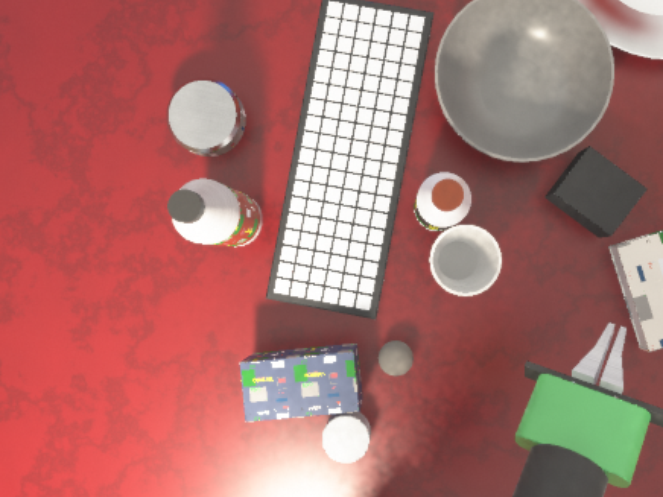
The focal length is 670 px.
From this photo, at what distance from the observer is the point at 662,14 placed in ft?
2.450

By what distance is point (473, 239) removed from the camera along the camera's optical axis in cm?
72.6

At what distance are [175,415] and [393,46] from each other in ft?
1.633

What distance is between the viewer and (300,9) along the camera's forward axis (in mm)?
791

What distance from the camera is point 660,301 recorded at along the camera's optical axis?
716mm

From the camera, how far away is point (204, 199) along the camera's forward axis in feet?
2.043

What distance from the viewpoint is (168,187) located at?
80.2 cm

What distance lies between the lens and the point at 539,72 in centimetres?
75.9

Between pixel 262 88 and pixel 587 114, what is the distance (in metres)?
0.370

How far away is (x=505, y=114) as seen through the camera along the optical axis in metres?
0.761

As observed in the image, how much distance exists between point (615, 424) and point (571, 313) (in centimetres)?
25.8

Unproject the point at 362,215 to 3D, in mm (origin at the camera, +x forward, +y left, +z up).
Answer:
(762, -36, 38)

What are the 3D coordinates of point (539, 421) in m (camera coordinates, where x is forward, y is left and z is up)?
(0.525, -0.167, -0.139)

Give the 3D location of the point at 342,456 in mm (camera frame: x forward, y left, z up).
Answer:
(740, -13, -232)

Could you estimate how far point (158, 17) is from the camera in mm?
807

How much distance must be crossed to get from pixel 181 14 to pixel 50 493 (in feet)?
1.927
